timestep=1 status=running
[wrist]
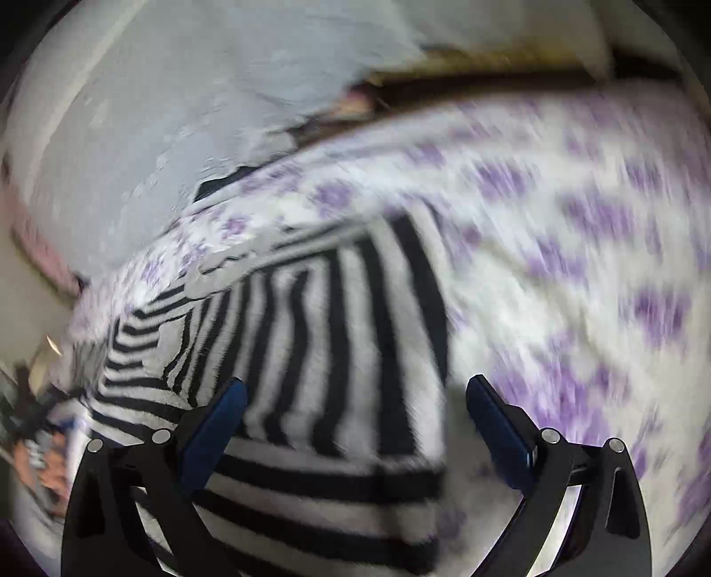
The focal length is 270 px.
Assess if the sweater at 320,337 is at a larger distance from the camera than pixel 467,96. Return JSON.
{"estimate": false}
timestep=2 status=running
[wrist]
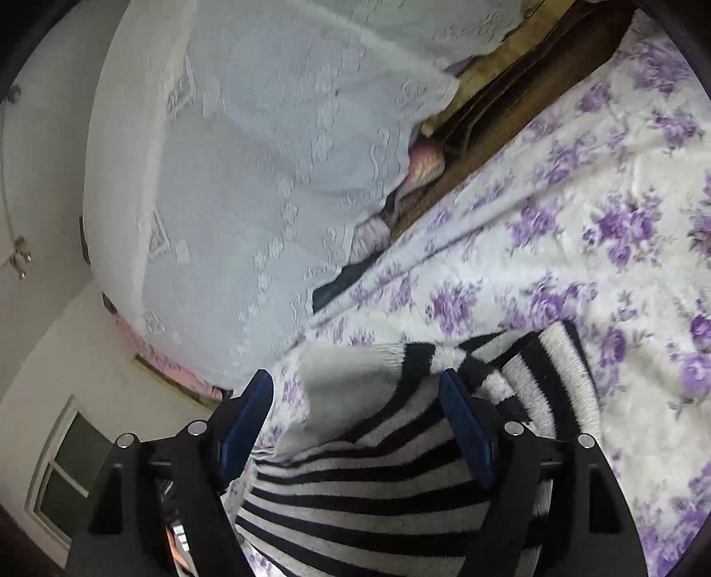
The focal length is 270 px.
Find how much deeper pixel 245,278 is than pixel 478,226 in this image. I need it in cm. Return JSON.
{"estimate_cm": 44.5}
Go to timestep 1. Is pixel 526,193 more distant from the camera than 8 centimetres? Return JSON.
{"estimate": true}
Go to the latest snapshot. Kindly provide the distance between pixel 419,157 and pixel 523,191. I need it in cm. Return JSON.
{"estimate_cm": 26.0}
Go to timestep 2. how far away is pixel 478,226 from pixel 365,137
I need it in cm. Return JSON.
{"estimate_cm": 25.5}
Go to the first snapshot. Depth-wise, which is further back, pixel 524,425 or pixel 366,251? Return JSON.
{"estimate": "pixel 366,251"}
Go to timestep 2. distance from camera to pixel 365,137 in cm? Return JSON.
{"estimate_cm": 36.5}
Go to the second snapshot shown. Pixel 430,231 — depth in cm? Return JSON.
{"estimate_cm": 28.4}
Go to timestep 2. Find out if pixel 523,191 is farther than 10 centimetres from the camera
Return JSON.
{"estimate": true}
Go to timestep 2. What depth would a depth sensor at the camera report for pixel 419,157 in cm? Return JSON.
{"estimate_cm": 39.3}
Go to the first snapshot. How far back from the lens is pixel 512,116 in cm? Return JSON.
{"estimate_cm": 23.2}
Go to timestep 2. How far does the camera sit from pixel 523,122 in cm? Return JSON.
{"estimate_cm": 26.9}
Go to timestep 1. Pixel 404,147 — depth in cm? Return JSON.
{"estimate_cm": 26.0}
